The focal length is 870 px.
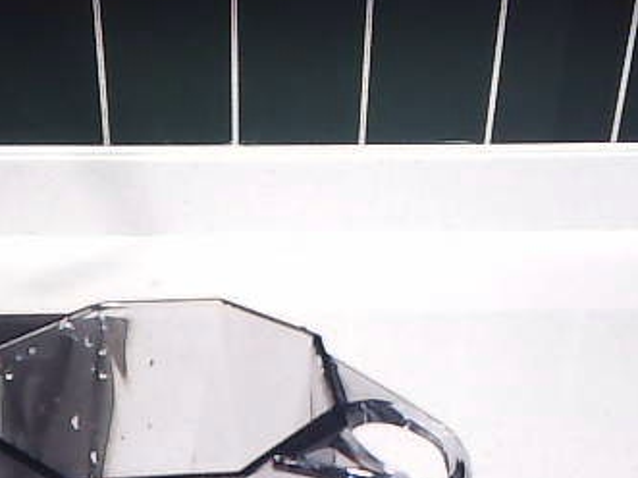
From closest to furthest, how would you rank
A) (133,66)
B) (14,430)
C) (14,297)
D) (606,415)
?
(14,430)
(606,415)
(14,297)
(133,66)

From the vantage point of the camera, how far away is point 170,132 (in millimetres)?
528

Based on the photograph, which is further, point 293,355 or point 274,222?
point 274,222

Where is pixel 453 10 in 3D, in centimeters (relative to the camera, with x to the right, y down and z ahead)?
(7.7, -13.1, 52.4)

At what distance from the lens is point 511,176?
550 millimetres

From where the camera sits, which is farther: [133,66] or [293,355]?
[133,66]

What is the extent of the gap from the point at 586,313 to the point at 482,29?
0.177 meters

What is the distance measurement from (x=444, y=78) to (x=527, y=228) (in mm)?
108

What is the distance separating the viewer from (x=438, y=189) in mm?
547

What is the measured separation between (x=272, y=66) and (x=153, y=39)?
0.070 m

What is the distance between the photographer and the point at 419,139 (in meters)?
0.549

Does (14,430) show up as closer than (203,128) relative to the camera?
Yes

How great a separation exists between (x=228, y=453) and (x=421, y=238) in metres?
0.348

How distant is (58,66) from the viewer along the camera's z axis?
506 mm

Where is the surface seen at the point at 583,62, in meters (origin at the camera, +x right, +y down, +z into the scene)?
(0.156, -0.104, 0.545)

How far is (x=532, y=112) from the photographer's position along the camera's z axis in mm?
552

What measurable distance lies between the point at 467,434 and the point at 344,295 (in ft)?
0.458

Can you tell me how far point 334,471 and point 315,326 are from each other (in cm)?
27.0

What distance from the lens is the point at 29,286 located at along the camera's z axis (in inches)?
18.47

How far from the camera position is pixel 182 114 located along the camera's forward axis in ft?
1.721

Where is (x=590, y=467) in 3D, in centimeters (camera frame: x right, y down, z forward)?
(10.3, 8.7, 33.6)

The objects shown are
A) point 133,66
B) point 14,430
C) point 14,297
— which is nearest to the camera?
point 14,430

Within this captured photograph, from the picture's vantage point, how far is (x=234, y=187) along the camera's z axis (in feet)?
1.743
